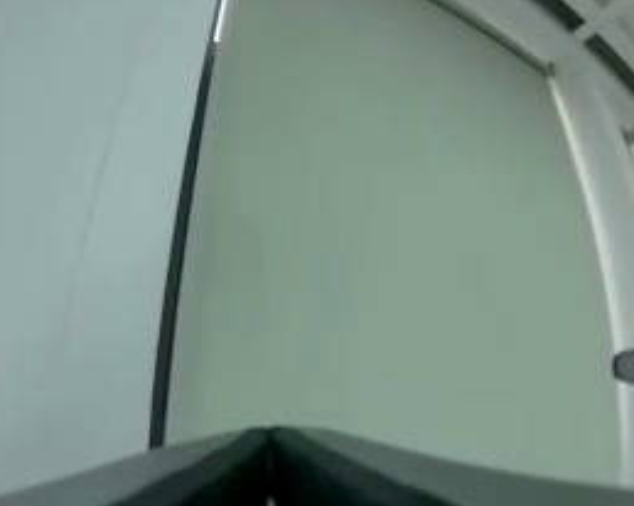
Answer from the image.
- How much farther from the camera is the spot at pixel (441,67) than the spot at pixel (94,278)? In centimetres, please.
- approximately 80.1 cm
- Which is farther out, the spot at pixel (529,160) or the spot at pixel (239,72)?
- the spot at pixel (529,160)
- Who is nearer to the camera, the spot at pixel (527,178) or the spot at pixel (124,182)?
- the spot at pixel (124,182)
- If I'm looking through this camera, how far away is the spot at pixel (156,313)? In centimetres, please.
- approximately 36.6 cm
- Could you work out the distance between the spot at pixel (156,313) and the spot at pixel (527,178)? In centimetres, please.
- approximately 124.1 cm
